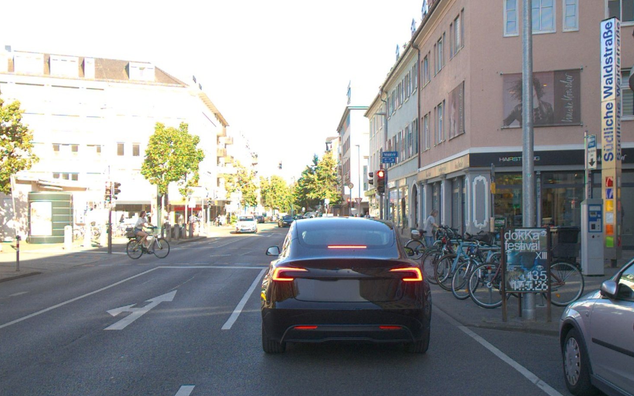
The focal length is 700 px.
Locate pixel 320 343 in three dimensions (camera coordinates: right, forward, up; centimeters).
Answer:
(3, 735, -147)

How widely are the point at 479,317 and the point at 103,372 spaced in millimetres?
5549

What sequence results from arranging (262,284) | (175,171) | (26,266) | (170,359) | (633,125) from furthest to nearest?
(175,171)
(633,125)
(26,266)
(262,284)
(170,359)

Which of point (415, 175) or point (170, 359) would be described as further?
point (415, 175)

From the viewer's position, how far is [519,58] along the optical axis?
28030 millimetres

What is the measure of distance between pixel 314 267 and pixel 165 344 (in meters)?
2.29

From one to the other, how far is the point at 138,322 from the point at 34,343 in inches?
66.6

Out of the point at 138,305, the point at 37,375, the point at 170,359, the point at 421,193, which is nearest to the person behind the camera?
the point at 37,375

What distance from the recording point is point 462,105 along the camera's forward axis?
30.0 metres

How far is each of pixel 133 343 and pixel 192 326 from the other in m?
1.16

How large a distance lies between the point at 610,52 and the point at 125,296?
44.1 ft

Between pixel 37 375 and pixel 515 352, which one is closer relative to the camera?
pixel 37 375

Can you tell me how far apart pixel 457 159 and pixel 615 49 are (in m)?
13.0

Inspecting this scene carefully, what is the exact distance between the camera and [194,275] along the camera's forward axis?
57.1 ft

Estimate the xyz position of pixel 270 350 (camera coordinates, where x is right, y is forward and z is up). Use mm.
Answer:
(-510, 7612, -1593)

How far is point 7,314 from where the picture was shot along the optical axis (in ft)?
37.2

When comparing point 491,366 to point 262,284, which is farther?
point 262,284

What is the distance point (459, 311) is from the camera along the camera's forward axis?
10964 mm

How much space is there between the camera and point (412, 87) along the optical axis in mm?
43456

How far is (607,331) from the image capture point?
17.5 ft

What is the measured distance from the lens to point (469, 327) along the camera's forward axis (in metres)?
9.18

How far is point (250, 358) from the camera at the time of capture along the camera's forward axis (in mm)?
7390

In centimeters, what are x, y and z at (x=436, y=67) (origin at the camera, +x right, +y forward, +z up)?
(622, 3633, 647)
